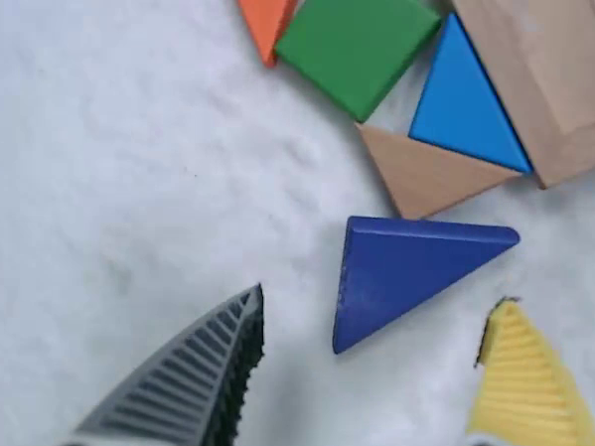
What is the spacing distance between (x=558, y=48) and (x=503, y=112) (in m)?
0.02

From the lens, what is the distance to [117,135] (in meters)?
0.16

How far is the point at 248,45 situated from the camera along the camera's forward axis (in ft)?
0.47

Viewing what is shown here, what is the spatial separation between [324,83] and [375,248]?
0.162 ft

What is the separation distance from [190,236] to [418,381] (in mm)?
91

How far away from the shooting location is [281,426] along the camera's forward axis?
0.17 meters

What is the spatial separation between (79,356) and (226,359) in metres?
0.11

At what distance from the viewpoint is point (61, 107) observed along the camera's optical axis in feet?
0.54

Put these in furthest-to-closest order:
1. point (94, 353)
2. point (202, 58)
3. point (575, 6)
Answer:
point (94, 353), point (202, 58), point (575, 6)

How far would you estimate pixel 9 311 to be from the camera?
0.19 m

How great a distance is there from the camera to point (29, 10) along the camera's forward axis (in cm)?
15.9

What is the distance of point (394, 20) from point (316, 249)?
2.83 inches

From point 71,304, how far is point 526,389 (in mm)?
162

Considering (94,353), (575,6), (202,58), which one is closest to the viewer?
(575,6)

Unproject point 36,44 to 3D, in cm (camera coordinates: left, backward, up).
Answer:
(9.5, -16.1, 6.5)

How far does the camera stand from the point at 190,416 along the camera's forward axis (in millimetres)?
85

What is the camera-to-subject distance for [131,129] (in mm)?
158

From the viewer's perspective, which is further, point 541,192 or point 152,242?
point 152,242

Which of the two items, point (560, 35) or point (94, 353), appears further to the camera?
point (94, 353)

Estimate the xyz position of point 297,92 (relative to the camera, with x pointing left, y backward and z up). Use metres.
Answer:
(0.000, -0.142, 0.041)

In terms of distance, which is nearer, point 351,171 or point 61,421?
point 351,171

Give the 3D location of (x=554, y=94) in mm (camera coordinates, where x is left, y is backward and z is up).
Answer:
(-68, -123, 34)

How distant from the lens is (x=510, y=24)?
12.2cm
